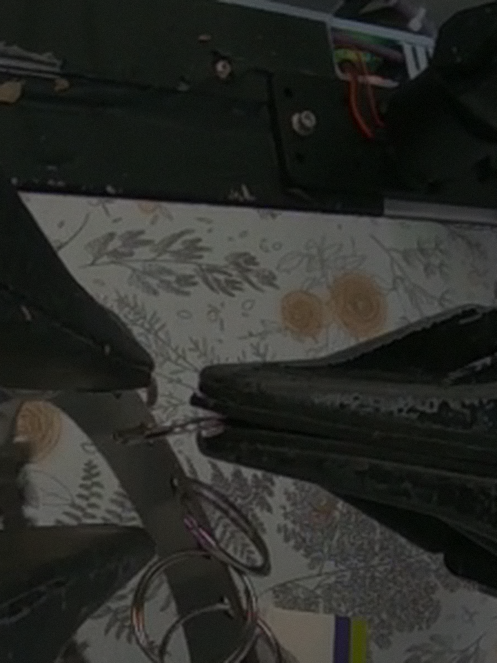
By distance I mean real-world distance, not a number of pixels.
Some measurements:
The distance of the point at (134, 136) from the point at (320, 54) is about 146 millimeters.
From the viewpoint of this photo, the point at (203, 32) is 561 millimeters away.
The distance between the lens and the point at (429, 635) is 517 millimeters.
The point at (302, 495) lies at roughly 504 millimeters from the camera.
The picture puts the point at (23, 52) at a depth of 500 millimeters.
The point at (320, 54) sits 602 millimeters from the camera.
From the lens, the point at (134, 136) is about 520 millimeters away.
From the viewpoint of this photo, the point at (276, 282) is 538 millimeters away.
